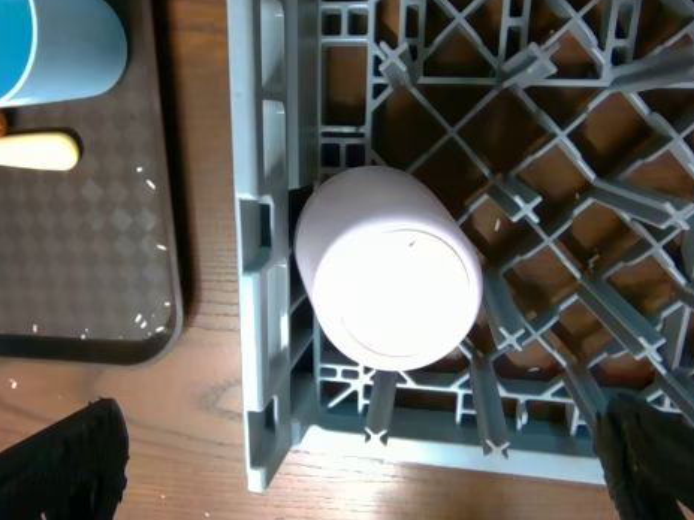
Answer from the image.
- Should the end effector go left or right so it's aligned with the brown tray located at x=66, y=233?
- Left
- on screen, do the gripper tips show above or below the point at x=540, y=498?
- Above
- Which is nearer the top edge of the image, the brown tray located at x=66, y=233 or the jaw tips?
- The brown tray located at x=66, y=233
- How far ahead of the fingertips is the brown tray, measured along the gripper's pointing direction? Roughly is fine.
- About 22 cm
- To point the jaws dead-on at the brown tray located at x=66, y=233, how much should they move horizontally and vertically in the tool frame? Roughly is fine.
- 19 cm to the left, then 4 cm down
